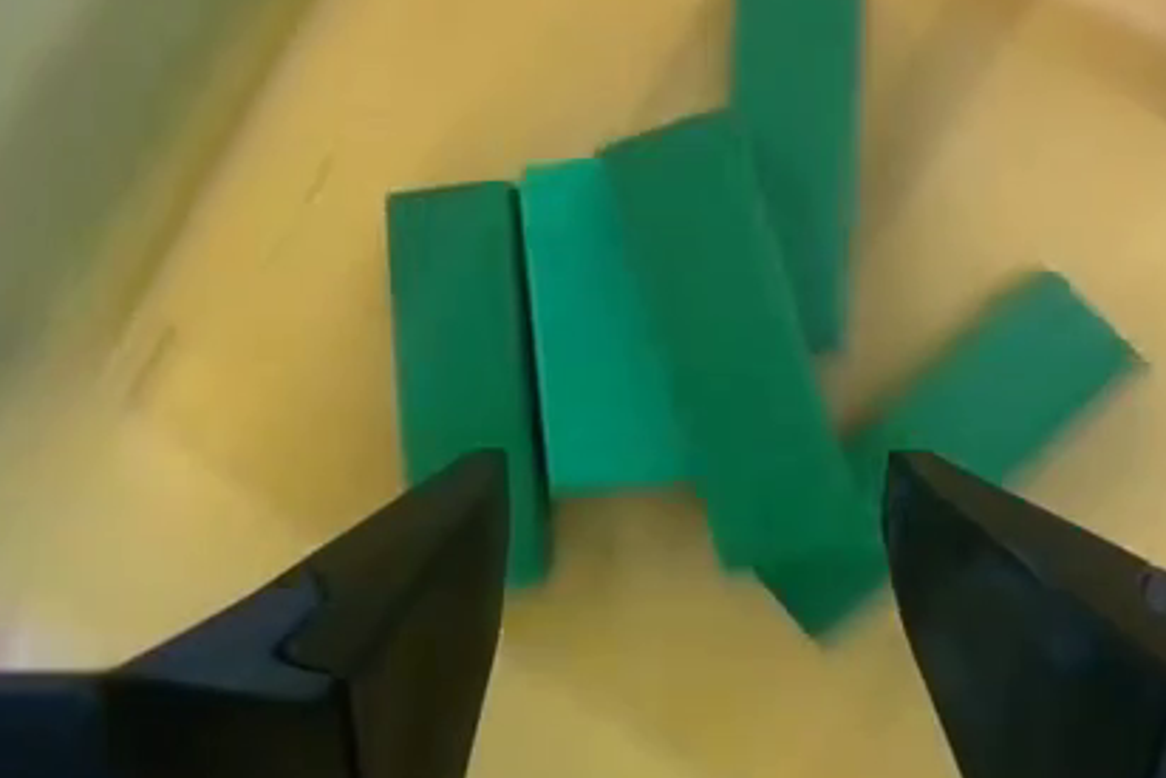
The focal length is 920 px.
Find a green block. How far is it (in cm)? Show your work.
Pixel: (457, 233)
Edge pixels: (399, 394), (529, 381)
Apparent size = √((529 − 399)² + (394 − 381)²) = 131 px
Real size ≈ 2.4 cm
Distance = focal length × real size / apparent size = 920 × 2.4 / 131 = 16.9 cm
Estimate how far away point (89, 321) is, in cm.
19.4
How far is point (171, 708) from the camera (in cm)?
3.9
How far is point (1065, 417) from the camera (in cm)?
15.2
